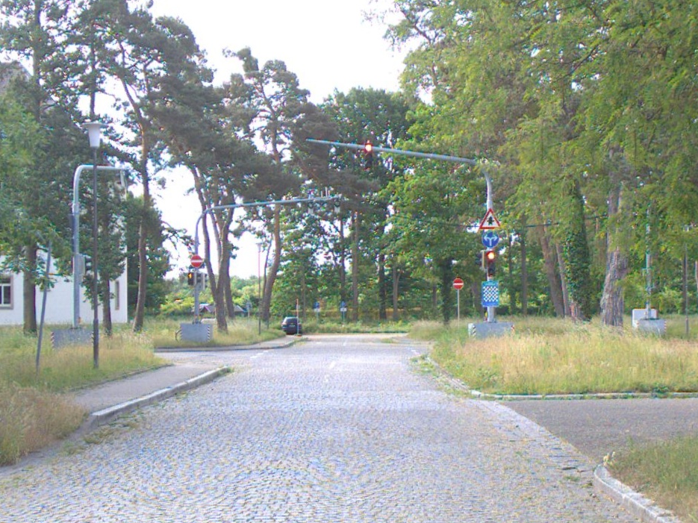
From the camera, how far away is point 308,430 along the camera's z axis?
1570 centimetres

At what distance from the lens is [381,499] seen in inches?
393

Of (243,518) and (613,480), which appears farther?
(613,480)

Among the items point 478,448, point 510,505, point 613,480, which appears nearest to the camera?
point 510,505

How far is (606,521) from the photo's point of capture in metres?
9.08

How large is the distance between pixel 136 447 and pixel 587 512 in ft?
22.3

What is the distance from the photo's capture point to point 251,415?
18.5 m

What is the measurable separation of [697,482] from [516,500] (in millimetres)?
1487

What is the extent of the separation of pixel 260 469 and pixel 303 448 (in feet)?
5.90

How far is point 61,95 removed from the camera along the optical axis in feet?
201

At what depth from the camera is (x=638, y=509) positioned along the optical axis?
9611 mm

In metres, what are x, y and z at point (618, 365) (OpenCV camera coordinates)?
(5.50, 2.03, 24.43)

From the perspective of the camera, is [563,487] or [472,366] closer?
[563,487]

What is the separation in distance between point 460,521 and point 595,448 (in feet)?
18.7

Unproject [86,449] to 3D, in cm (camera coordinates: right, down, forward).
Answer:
(-317, 217, 1460)

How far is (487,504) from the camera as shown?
9.72 meters

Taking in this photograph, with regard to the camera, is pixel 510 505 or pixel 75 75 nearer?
pixel 510 505

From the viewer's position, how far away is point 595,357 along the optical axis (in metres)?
24.0

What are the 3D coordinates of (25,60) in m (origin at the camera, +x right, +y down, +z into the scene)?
(-16.53, -9.79, 62.50)

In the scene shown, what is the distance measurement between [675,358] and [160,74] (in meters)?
45.2

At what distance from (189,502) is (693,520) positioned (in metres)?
4.12

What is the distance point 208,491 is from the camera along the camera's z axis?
1052 cm

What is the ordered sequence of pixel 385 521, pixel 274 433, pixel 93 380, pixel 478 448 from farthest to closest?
pixel 93 380, pixel 274 433, pixel 478 448, pixel 385 521
